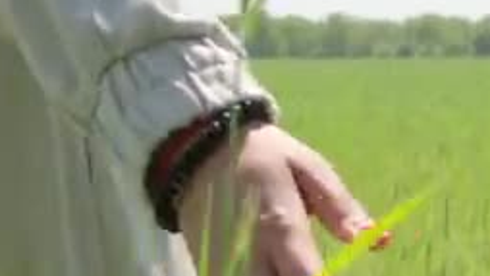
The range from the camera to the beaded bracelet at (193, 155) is 1.24 metres.
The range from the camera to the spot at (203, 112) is 1.24 metres.
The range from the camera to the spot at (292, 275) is 1.18 metres.
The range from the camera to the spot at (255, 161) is 1.22 metres.
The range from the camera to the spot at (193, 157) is 1.24 metres.
